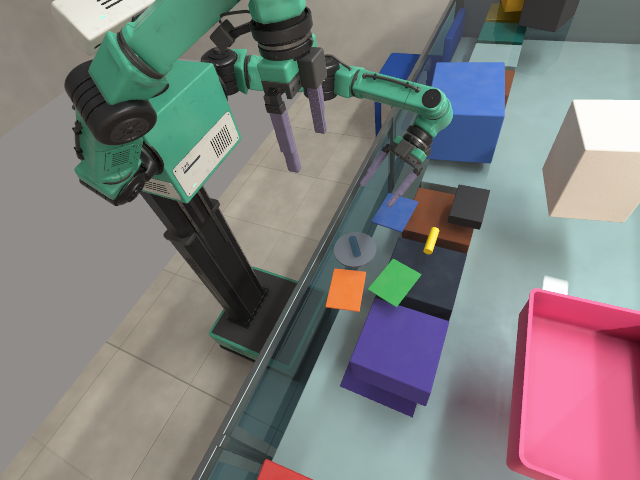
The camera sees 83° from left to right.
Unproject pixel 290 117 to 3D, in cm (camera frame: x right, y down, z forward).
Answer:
(-24.7, -102.6, 301.3)

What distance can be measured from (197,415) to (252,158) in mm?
1806

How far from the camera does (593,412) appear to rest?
0.713 m

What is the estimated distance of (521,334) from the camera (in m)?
0.784

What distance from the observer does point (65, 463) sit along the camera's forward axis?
162.5 centimetres

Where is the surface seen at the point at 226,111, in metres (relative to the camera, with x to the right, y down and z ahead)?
(-0.230, -0.316, 0.885)

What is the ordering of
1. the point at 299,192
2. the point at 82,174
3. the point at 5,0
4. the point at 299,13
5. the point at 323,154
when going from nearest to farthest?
1. the point at 299,13
2. the point at 82,174
3. the point at 299,192
4. the point at 323,154
5. the point at 5,0

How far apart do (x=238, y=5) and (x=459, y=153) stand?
118.50 inches

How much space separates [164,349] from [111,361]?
0.948 ft

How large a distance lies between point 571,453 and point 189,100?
40.75 inches

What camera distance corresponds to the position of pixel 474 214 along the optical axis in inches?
39.80

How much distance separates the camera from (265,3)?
1.173 feet

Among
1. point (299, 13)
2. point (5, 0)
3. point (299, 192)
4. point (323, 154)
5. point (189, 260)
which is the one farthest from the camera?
point (5, 0)

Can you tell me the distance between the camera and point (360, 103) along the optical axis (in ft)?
9.785

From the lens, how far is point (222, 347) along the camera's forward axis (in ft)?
5.704

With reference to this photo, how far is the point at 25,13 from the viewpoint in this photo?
3.497 meters

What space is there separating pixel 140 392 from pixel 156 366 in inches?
5.26

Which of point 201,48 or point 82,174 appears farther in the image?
point 201,48

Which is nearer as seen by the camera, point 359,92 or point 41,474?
point 359,92

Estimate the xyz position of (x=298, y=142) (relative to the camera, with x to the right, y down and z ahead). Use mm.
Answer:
(-167, -757, 2791)

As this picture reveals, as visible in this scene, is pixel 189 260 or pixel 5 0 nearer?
pixel 189 260

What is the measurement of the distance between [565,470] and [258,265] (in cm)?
170.3

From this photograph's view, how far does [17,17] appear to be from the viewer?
3.450 meters
